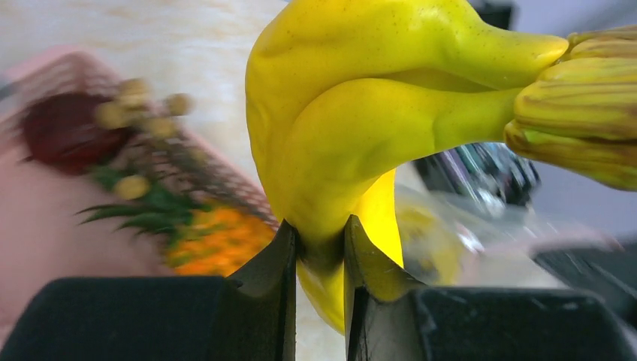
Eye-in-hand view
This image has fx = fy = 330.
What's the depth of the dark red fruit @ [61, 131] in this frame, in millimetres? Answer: 271
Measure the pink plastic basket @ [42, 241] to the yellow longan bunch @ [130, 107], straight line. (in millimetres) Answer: 149
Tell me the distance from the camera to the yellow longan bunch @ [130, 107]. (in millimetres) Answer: 284
